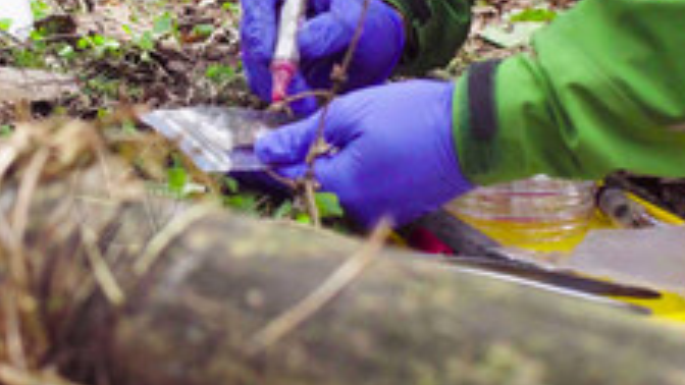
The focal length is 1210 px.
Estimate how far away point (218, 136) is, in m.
2.109
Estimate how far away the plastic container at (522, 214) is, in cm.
217.6
